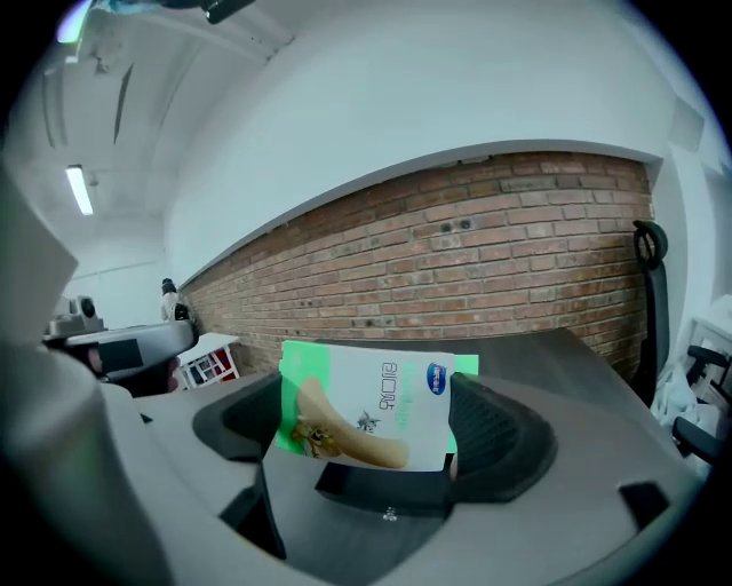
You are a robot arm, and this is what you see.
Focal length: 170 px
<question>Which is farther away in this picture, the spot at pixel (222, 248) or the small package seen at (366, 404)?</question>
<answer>The spot at pixel (222, 248).</answer>
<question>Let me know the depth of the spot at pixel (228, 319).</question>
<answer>Around 134.6 cm.</answer>
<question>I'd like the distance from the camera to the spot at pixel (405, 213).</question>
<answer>Around 59.3 cm.</answer>
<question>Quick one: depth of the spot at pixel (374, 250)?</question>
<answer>Around 67.2 cm.</answer>
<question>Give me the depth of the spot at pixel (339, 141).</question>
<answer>Around 49.4 cm.</answer>
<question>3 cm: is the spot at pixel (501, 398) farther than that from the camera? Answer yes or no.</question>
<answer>Yes.</answer>
